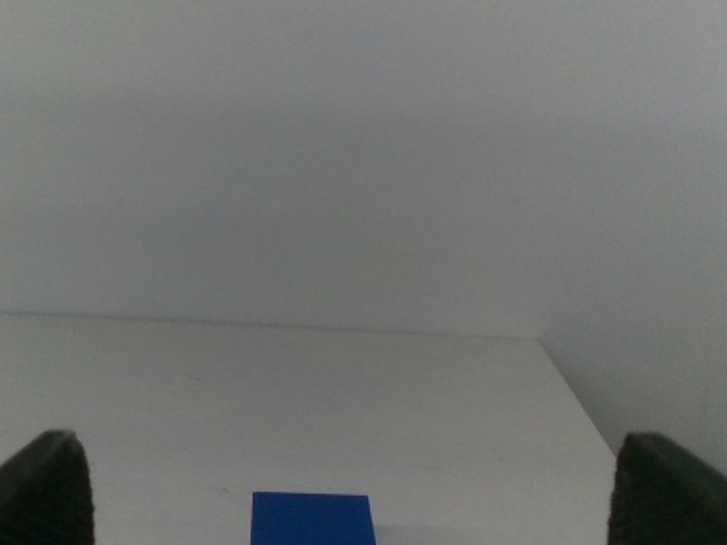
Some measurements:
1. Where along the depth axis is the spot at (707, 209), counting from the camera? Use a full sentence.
Judging by eye, the spot at (707, 209) is 26.6 in from the camera.
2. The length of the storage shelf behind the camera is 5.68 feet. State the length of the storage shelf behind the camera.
5.68 feet
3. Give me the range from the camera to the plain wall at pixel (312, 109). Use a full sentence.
The camera sees the plain wall at pixel (312, 109) at a depth of 24.5 in.
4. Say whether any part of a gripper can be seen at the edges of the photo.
Yes, it can.
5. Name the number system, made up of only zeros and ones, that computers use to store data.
Binary
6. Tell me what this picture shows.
A blue block-like object sits on a pale flat surface between two dark gripper fingers, with plain light walls behind.
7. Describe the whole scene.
A pale, flat surface meets plain greyish-white walls at the back and on the right. A blue object with straight edges is partly visible at the bottom of the view, and a dark gripper finger shows in each lower corner. The lighting is dim and the image is slightly grainy.
